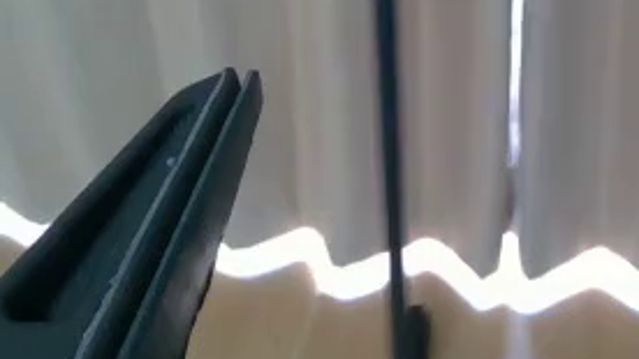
Prompt: Depth to pixel x=542, y=38, please. No need to be exact.
Response: 35 inches

Prompt: Depth of pixel x=475, y=334 from the viewer? No need to be exact.
Response: 40 inches

Prompt: Measure the straight-line distance from pixel x=475, y=334 to pixel x=12, y=126. No need to be exact.
Response: 29 inches

Prompt: In terms of depth, which comes first from the camera: pixel x=253, y=332 or pixel x=575, y=33?
Response: Pixel x=575, y=33

